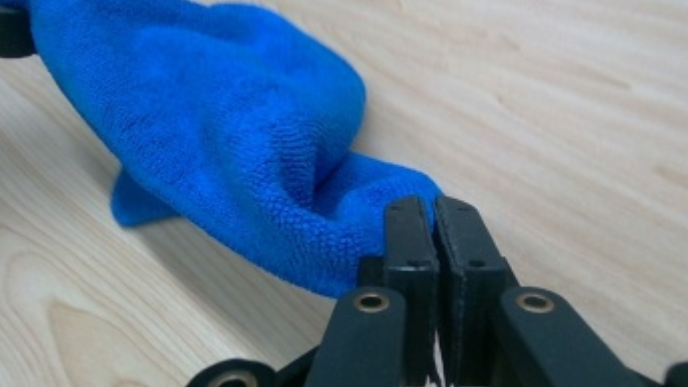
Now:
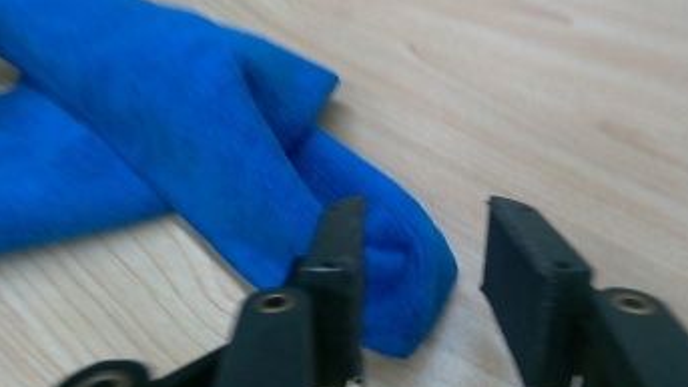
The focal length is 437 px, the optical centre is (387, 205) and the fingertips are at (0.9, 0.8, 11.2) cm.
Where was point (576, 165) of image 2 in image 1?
[638, 198]
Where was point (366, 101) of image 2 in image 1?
[463, 136]
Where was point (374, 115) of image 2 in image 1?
[471, 147]
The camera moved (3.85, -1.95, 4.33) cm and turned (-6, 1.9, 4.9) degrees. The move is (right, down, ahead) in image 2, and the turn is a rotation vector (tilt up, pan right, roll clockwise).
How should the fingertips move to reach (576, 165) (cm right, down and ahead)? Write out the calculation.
Match in image 1: (638, 198)
Lens distortion: small
Without the rotation = (638, 198) rotated by (6, -1.9, -4.9) degrees = (618, 132)
Parallax in x = 618 - 576 = 42 px
Pixels from centre = 618 - 387 = 231 px
Depth = (focal length * move right - pixels from centre * move ahead) / parallax = (437 * 3.85 - 231 * 4.33) / 42 = (1682.45 - 1000.23) / 42 = 682.22 / 42 = 16.2 cm
Right of the camera = (x - centre x) * depth / focal length = (576 - 387) * 16.2 / 437 = 7.0 cm
Down from the camera = (y - centre y) * depth / focal length = (165 - 205) * 16.2 / 437 = -1.5 cm
Offset = (right, down, depth) - fingertips = (7.0, -1.5, 16.2) - (0.9, 0.8, 11.2) = (6.1, -2.3, 5.0) cm
Between the fingers? no
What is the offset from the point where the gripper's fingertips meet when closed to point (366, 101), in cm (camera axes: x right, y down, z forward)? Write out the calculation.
Match in image 1: (463, 136)
Lens distortion: small
Without the rotation = (463, 136) rotated by (6, -1.9, -4.9) degrees = (441, 83)
Parallax in x = 441 - 366 = 75 px
Pixels from centre = 441 - 387 = 54 px
Depth = (focal length * move right - pixels from centre * move ahead) / parallax = (437 * 3.85 - 54 * 4.33) / 75 = (1682.45 - 233.82) / 75 = 1448.63 / 75 = 19.3 cm
Right of the camera = (x - centre x) * depth / focal length = (366 - 387) * 19.3 / 437 = -0.9 cm
Down from the camera = (y - centre y) * depth / focal length = (101 - 205) * 19.3 / 437 = -4.6 cm
Offset = (right, down, depth) - fingertips = (-0.9, -4.6, 19.3) - (0.9, 0.8, 11.2) = (-1.8, -5.4, 8.1) cm
Between the fingers? no
